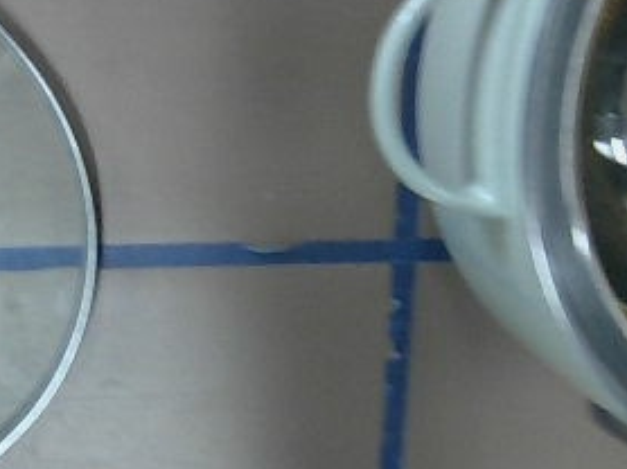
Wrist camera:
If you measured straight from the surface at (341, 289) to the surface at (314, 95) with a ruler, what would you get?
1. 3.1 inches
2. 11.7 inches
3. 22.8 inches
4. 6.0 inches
1. 3.1 inches
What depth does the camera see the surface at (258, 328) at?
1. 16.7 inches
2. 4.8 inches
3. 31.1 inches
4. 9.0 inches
1. 16.7 inches
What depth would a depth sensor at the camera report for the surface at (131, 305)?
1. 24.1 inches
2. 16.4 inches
2. 16.4 inches
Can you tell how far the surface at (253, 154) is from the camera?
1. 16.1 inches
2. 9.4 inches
1. 16.1 inches
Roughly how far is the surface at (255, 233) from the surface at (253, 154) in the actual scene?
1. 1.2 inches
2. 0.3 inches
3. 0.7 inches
1. 1.2 inches
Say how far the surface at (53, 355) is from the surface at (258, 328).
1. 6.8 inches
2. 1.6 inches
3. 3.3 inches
3. 3.3 inches
